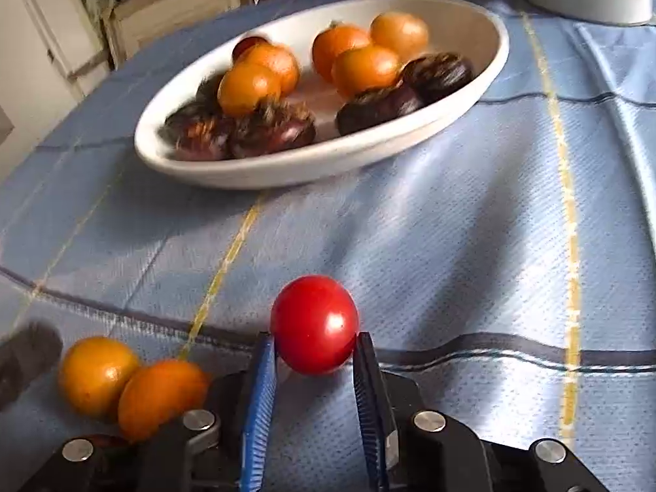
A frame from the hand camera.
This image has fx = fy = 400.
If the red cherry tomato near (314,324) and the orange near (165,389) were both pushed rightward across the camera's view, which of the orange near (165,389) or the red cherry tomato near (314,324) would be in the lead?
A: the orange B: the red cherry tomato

B

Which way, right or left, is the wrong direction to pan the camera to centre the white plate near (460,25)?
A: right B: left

B

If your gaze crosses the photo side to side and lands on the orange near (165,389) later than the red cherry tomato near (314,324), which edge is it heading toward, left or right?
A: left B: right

A

